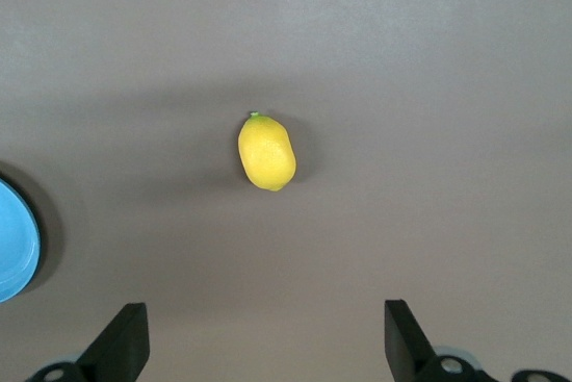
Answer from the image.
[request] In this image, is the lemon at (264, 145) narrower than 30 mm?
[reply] no
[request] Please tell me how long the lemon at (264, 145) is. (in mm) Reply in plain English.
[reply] Measured end to end, the lemon at (264, 145) is approximately 94 mm.
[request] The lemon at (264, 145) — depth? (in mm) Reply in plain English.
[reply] The lemon at (264, 145) sits 437 mm from the camera.
